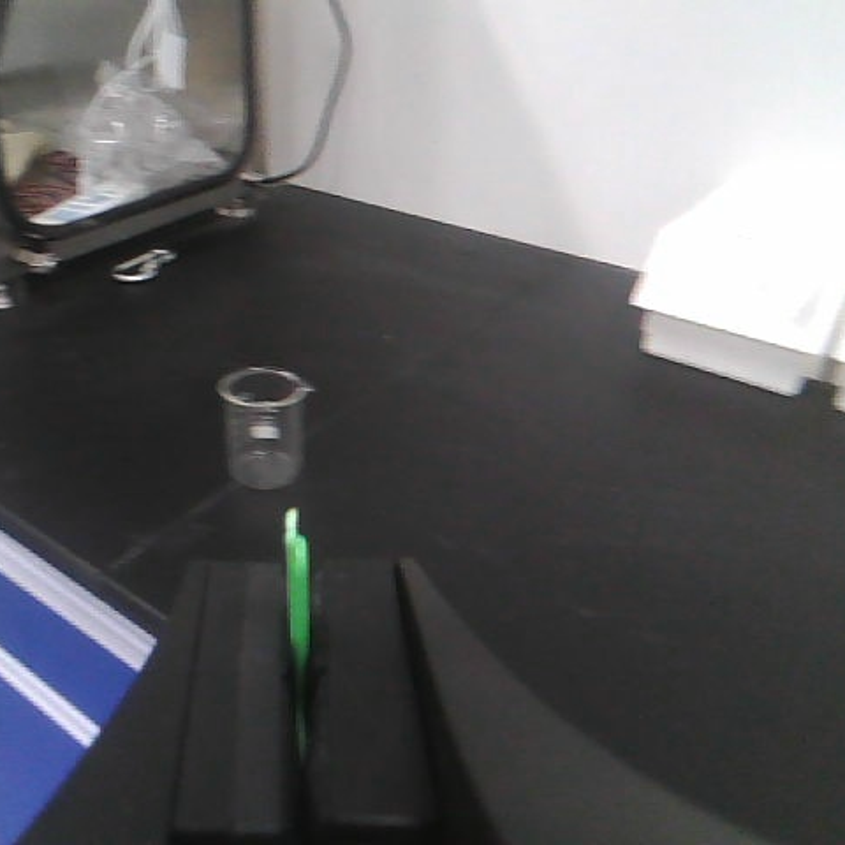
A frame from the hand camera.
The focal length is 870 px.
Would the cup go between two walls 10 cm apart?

Yes.

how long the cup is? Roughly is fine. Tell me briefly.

Measured end to end, the cup is approximately 9 cm.

